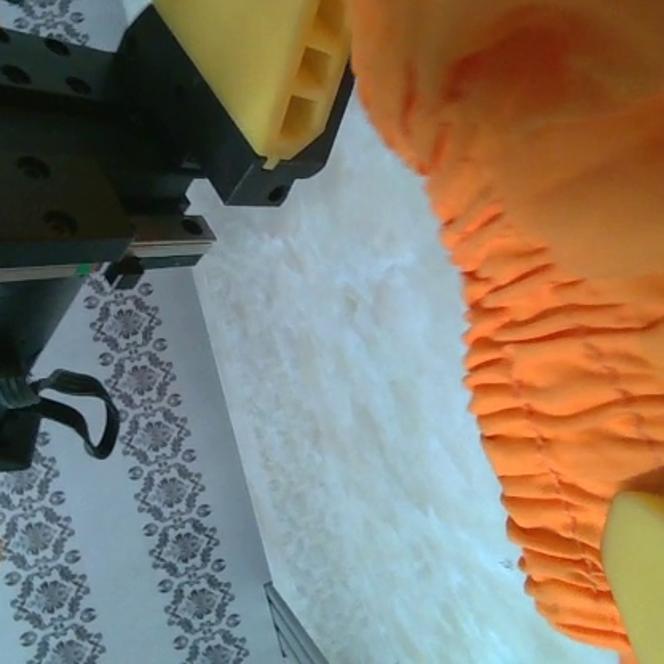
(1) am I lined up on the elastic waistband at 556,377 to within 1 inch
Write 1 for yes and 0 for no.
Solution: 0
